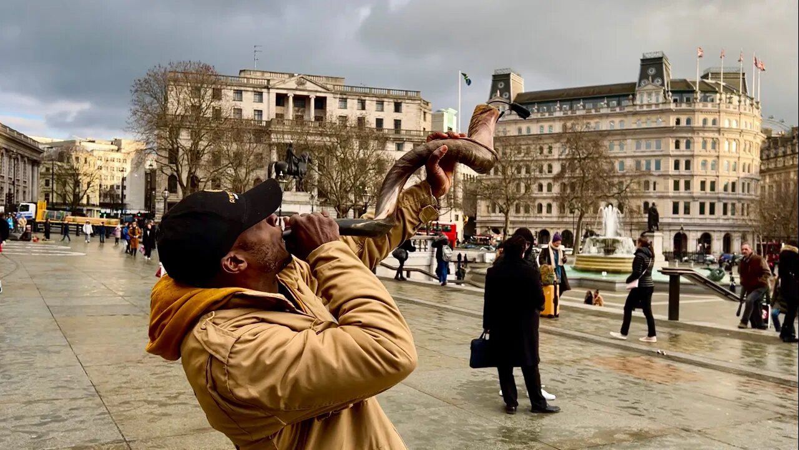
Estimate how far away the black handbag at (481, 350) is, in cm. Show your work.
Opposite edges: (484, 331), (484, 368)
Actual size ≈ 37.0 cm
Apparent size = 368 − 331 = 37 px
Focal length ≈ 650 px
Depth = focal length × actual size ÷ apparent size = 650 × 37.0 ÷ 37 = 650.0 cm
